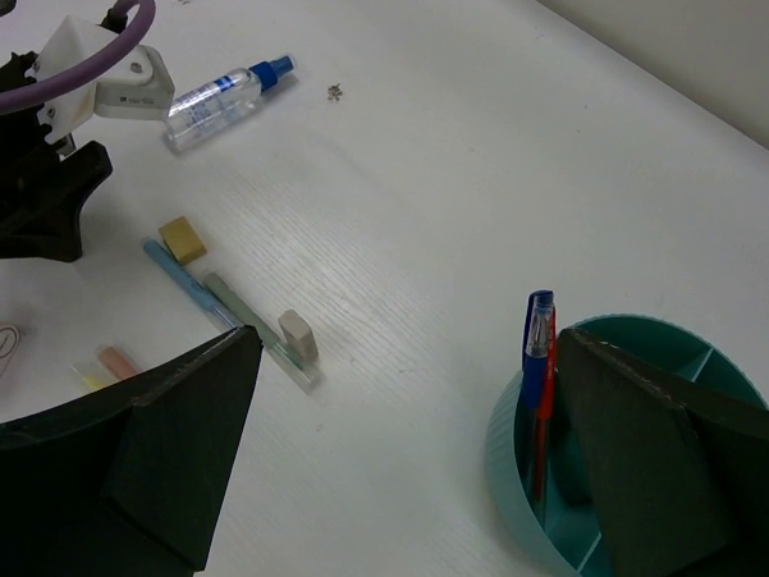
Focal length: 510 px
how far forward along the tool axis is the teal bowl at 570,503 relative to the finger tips The gripper's remaining advance to be level with the teal bowl is 9 millimetres.
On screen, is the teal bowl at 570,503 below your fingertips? Yes.
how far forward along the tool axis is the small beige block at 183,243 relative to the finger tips The gripper's remaining advance to be level with the small beige block at 183,243 is 178 millimetres.
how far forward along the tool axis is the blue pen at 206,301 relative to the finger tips The gripper's remaining advance to be level with the blue pen at 206,301 is 137 millimetres.
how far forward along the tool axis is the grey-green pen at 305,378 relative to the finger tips The gripper's remaining advance to be level with the grey-green pen at 305,378 is 90 millimetres.
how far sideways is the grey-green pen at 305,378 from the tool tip The lateral offset of the grey-green pen at 305,378 from the gripper fingertips is 70 millimetres to the left.
